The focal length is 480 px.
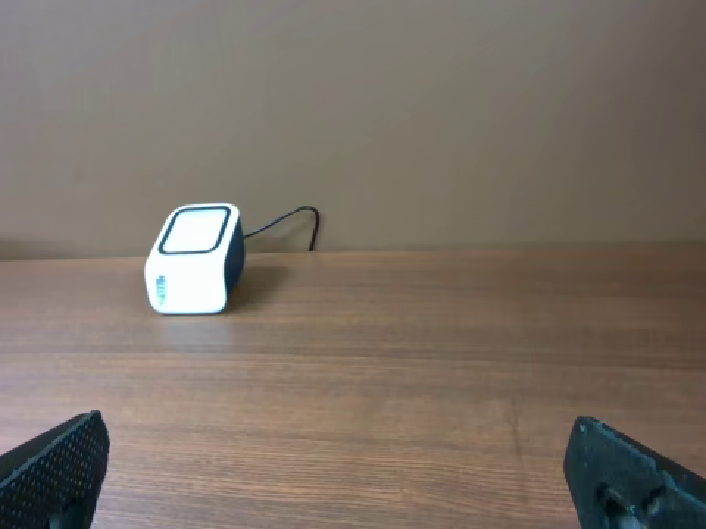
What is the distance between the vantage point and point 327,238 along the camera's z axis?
0.646 m

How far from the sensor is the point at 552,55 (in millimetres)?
518

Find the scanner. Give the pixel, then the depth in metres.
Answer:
(196, 257), 0.503 metres

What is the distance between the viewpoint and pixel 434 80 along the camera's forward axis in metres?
0.541

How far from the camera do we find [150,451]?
343 millimetres

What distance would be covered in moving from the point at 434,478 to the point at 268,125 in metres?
0.444

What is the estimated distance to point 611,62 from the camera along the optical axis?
20.27 inches

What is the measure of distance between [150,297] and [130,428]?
7.03 inches

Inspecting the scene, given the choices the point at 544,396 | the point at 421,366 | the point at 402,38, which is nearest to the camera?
the point at 544,396

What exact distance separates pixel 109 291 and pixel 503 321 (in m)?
0.467

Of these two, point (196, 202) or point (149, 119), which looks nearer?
point (149, 119)

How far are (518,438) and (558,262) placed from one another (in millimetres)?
291

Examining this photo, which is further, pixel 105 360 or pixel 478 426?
pixel 105 360

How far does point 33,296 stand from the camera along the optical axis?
1.941 feet

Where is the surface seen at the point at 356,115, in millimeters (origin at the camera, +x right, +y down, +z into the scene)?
(4, -178, 568)

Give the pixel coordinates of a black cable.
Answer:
(316, 224)

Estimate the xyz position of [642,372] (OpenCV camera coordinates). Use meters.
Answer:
(0.228, 0.085, 0.382)

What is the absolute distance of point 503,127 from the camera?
1.827 ft

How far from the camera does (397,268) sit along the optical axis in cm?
58.0
